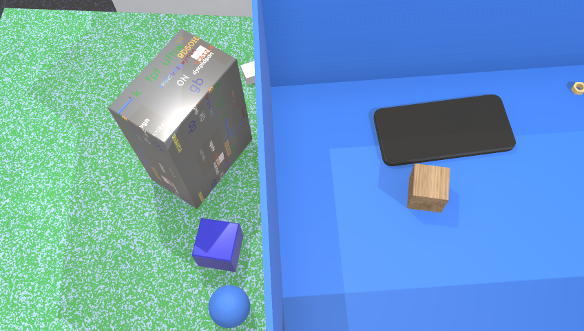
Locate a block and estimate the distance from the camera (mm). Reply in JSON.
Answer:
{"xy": [217, 245], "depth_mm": 548}

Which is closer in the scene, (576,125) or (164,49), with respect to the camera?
(164,49)

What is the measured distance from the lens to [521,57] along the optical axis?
2.123ft

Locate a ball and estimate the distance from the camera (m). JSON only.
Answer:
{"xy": [228, 306], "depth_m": 0.522}

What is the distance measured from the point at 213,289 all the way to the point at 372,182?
0.660ft

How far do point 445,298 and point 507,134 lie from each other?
0.196 metres

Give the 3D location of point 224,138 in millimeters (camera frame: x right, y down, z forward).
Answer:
(-68, -27, 572)

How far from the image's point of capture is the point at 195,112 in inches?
19.29

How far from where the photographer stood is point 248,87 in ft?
2.206

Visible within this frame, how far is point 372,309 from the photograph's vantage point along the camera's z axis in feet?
1.815

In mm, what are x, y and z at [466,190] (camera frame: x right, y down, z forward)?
(186, 27, 604)

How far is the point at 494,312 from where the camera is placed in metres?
0.548

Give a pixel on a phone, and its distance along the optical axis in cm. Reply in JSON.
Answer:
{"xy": [443, 129], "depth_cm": 62.7}

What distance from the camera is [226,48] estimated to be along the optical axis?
698 mm

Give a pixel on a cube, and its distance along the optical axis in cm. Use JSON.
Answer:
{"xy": [428, 187], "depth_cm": 56.8}

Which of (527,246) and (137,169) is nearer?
(527,246)

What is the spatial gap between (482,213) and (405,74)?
18.3 centimetres

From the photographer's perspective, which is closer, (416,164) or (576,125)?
(416,164)

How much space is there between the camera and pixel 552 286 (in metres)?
0.558

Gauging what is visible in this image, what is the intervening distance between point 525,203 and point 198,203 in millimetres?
344

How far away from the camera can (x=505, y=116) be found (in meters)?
0.632
